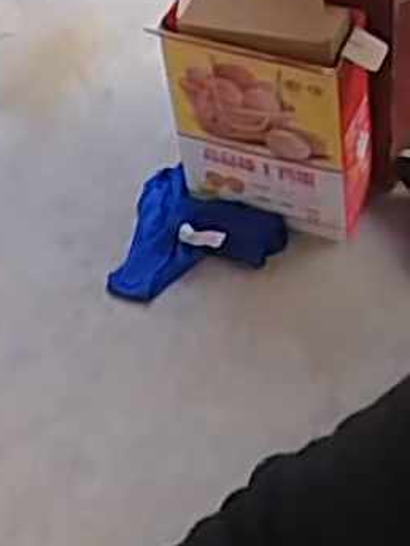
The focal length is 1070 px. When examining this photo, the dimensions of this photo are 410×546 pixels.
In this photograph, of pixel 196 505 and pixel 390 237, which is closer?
pixel 196 505

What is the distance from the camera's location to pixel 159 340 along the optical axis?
1798mm

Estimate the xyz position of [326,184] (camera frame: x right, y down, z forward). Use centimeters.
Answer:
(20.3, -14.7, 177.5)

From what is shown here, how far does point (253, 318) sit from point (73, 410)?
330 mm

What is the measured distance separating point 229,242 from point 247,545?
57.79 inches

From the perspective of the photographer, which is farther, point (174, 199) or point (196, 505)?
point (174, 199)

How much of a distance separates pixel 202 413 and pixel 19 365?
32.6cm

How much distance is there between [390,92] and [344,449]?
1413 millimetres

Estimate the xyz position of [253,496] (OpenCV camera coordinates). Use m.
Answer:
(0.019, 0.087, 0.421)

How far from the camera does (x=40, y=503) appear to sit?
1.587 m

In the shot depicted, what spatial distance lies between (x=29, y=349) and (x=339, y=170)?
23.63 inches

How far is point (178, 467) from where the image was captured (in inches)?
61.89

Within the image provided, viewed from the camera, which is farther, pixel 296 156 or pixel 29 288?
pixel 29 288

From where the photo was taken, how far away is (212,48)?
5.321ft

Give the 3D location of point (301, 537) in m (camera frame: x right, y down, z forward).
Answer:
(0.035, 0.095, 0.392)

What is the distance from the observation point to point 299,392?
5.227 feet

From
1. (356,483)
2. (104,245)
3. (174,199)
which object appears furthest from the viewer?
(104,245)

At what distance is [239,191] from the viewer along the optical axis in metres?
1.863

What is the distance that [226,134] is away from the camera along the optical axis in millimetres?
1780

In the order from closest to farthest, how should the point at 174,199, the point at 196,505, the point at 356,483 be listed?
the point at 356,483 → the point at 196,505 → the point at 174,199

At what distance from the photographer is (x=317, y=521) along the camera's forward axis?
0.390 meters

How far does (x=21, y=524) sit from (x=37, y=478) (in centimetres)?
11.4

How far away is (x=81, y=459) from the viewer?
168.7cm
